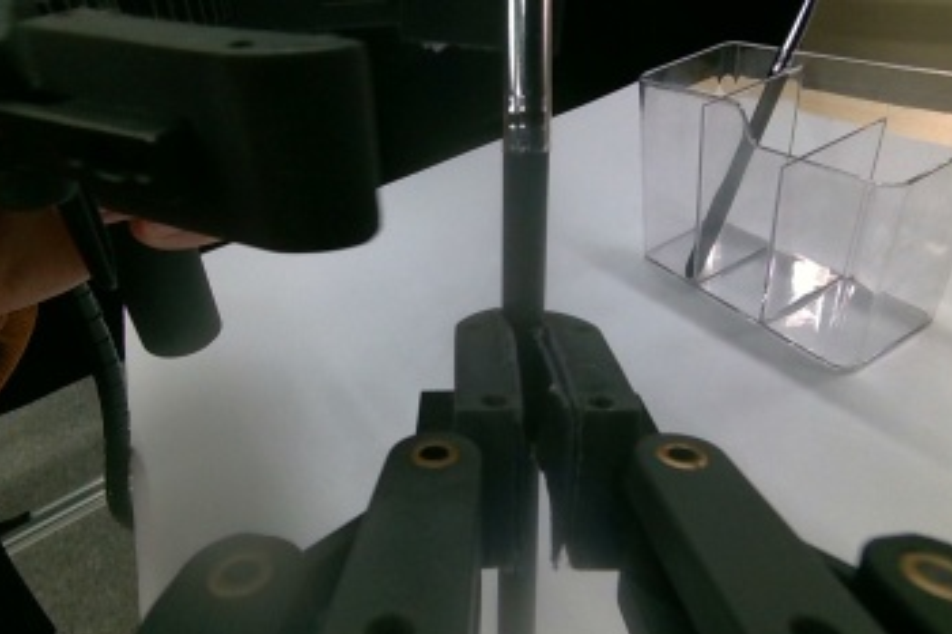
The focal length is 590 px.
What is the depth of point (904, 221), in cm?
20.3
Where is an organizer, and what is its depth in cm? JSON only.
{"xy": [817, 235], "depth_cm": 22.2}
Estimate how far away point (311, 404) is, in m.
0.295
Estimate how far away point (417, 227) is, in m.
0.418
